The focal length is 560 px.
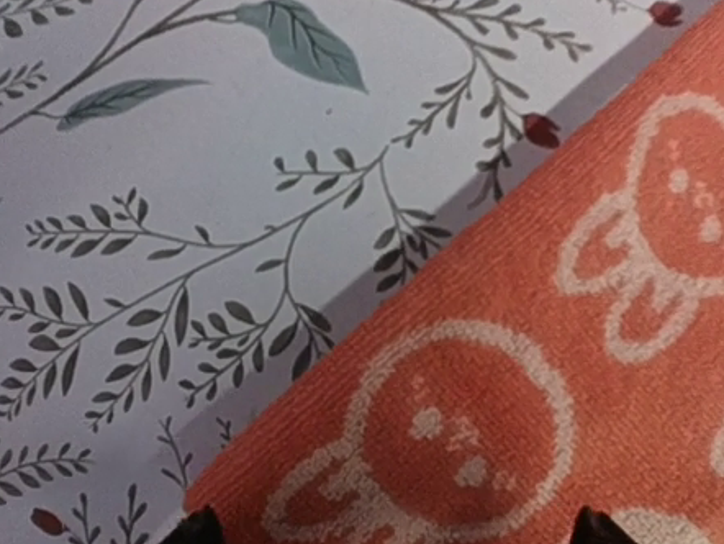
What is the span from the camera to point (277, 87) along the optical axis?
12.7cm

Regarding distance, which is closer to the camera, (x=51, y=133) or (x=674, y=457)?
(x=674, y=457)

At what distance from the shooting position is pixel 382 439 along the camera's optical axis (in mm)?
107

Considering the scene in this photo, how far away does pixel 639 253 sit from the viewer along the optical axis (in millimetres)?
112

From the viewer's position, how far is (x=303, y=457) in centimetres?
10.5

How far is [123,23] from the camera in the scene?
0.430 ft

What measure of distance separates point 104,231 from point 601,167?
0.376 feet

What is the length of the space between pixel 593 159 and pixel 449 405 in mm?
60

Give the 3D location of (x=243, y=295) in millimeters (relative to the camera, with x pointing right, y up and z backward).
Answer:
(-26, -5, -122)

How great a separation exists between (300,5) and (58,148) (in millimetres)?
72

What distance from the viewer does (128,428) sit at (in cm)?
11.9

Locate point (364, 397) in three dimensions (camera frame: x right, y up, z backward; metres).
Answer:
(0.000, -0.024, -0.107)

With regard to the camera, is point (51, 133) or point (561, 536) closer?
point (561, 536)

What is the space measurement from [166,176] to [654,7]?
13.6 cm

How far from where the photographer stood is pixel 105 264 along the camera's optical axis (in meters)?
0.12

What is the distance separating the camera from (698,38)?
0.380 ft

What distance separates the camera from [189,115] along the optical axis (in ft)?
0.42

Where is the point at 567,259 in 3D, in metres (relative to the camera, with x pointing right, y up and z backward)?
(0.042, 0.002, -0.110)

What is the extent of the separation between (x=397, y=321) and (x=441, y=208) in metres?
0.03

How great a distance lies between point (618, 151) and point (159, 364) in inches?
4.42
